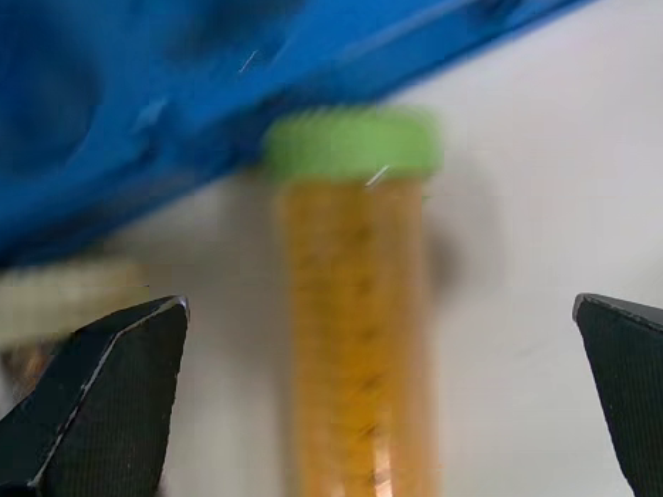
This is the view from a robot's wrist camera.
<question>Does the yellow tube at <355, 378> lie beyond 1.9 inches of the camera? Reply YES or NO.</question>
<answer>YES.</answer>
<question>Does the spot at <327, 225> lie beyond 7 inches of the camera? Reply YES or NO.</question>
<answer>NO.</answer>
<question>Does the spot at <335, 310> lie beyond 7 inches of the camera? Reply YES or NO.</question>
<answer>NO.</answer>
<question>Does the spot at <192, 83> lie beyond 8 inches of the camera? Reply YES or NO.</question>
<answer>NO.</answer>
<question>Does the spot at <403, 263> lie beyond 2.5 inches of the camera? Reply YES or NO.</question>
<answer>YES.</answer>
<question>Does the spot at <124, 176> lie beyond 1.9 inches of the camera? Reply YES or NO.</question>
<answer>YES.</answer>
